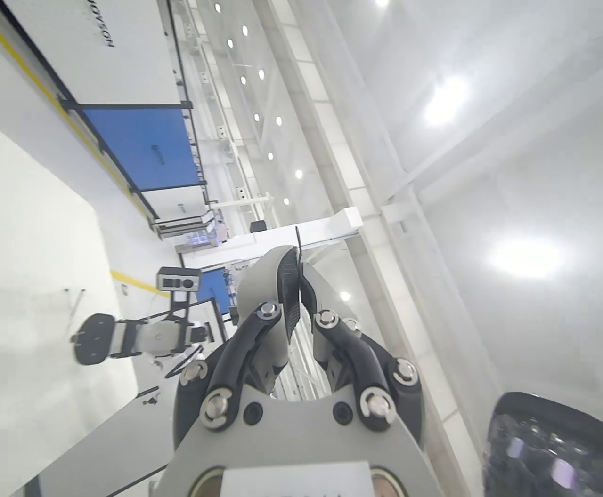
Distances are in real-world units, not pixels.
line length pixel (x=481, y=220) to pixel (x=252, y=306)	315.1 cm
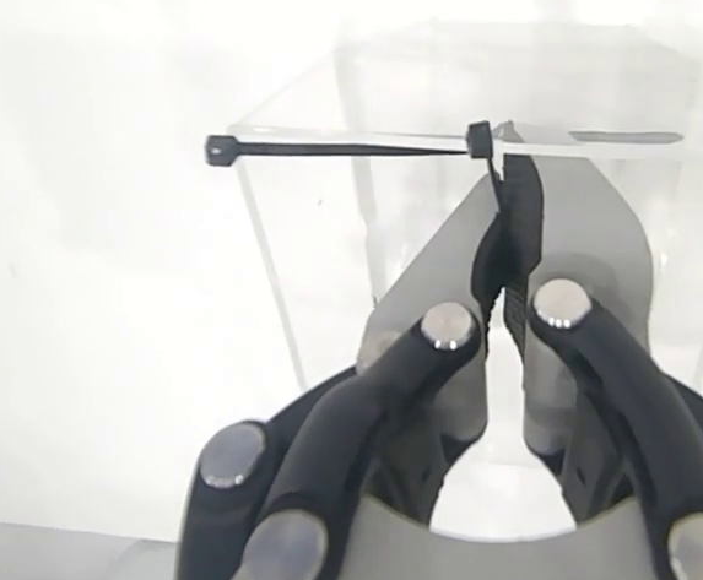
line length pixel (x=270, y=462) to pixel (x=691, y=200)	11.1 cm
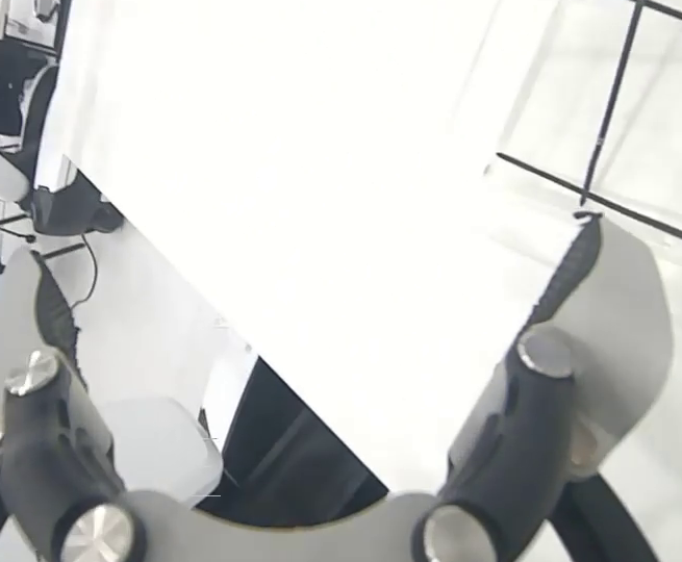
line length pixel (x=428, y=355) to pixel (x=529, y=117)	13.0 cm
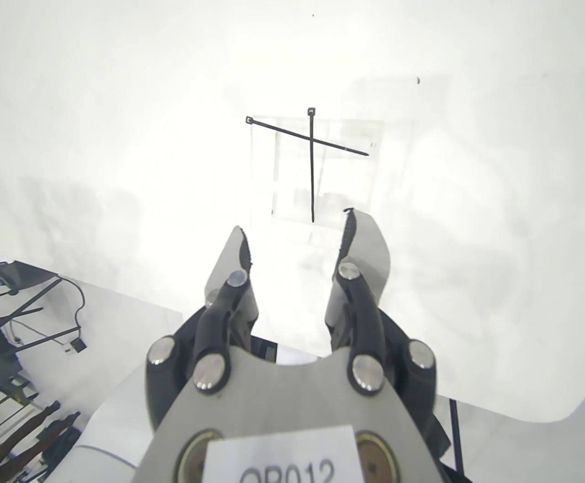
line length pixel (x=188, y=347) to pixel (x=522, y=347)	27.4 cm
